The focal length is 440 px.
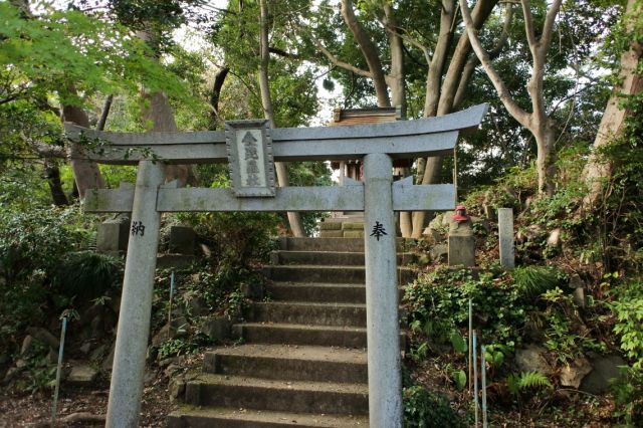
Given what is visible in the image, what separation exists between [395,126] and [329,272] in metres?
3.77

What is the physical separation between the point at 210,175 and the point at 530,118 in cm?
998

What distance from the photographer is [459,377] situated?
5434mm

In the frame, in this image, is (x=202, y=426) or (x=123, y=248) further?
(x=123, y=248)

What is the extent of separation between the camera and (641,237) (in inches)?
259

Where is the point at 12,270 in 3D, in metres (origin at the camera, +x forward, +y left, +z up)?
(6.71, 4.71, -0.87)

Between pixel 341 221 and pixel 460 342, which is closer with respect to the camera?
pixel 460 342

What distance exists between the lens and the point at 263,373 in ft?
18.6

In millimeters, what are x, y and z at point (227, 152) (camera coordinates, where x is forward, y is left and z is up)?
(4918, 1050, 691)

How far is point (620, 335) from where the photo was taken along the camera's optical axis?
5.69 m

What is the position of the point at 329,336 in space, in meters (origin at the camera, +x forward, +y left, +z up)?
(6.28, -0.11, -1.74)

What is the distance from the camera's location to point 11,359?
6363 mm

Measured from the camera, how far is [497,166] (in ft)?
57.9

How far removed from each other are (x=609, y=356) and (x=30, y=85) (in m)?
7.87

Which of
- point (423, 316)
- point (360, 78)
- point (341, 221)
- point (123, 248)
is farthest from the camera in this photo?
point (360, 78)

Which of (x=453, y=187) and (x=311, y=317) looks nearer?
(x=453, y=187)

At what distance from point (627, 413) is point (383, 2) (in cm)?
982

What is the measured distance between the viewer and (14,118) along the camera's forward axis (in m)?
4.53

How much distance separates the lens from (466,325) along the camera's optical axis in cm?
618

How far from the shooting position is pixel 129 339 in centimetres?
478

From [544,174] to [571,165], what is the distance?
530mm

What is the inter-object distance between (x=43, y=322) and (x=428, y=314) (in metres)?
5.83

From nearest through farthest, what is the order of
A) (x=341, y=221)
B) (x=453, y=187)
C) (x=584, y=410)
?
(x=453, y=187) → (x=584, y=410) → (x=341, y=221)
